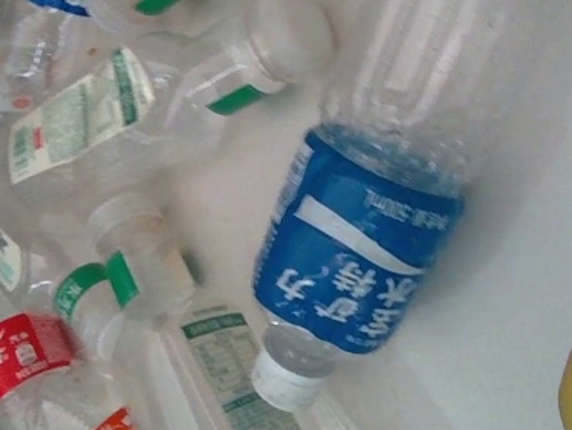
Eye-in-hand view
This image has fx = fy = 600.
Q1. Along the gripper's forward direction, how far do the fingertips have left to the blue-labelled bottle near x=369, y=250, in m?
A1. 0.098 m

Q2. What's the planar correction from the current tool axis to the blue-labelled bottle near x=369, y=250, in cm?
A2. Right 3.5 cm; down 4.7 cm

